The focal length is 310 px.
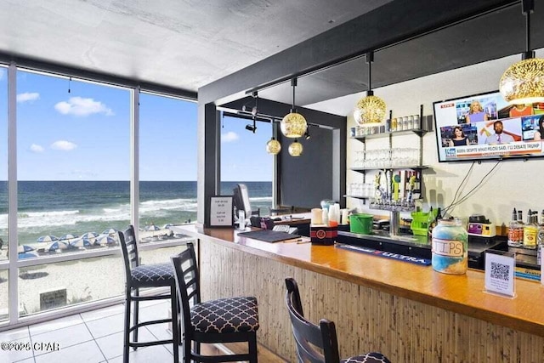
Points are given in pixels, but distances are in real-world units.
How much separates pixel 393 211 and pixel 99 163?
8086 millimetres

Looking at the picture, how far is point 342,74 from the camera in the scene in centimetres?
328

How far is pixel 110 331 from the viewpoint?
3.15 meters

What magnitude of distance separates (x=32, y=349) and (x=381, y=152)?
432 centimetres

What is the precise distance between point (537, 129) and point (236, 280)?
9.81 feet

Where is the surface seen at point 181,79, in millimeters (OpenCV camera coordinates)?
(-1123, -1265, 3875)

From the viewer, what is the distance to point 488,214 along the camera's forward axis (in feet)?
11.2

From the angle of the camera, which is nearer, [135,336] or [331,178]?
[135,336]

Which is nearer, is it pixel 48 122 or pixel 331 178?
pixel 331 178

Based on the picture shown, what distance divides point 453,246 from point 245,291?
164 centimetres

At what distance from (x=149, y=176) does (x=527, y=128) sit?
4873mm

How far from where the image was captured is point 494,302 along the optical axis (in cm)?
115

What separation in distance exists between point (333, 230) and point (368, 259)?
0.44 meters

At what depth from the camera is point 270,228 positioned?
296 cm

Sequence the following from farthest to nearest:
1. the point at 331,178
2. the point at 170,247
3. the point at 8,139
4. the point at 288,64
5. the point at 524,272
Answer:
the point at 331,178 → the point at 170,247 → the point at 8,139 → the point at 288,64 → the point at 524,272

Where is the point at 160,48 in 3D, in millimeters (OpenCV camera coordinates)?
(-1053, -1249, 2941)

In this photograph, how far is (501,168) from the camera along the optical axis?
3295 mm

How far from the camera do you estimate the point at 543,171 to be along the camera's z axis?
3.01m

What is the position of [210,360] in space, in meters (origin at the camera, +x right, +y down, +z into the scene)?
(-0.33, 0.96, 1.67)

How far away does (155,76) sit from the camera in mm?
3775

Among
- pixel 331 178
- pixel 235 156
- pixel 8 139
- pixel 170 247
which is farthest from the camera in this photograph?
pixel 235 156

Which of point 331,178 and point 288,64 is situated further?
point 331,178

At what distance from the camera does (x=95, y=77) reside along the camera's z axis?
11.9ft
